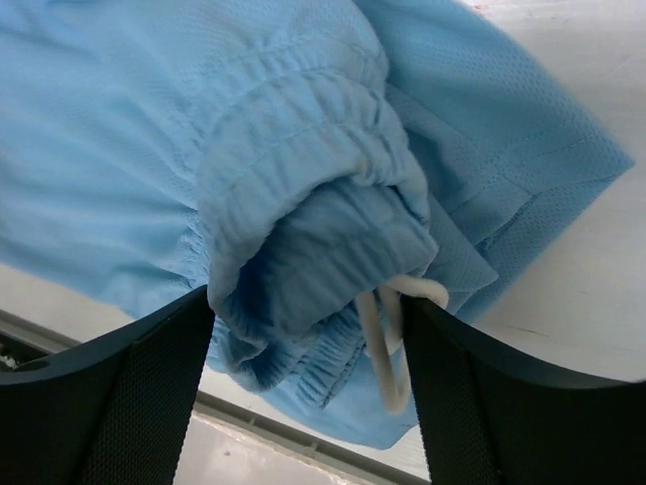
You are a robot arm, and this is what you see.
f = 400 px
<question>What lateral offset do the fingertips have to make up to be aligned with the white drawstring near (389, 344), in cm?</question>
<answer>It's 2.9 centimetres to the right.</answer>
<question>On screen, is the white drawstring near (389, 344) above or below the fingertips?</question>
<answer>In the shot, the white drawstring near (389, 344) is below the fingertips.</answer>
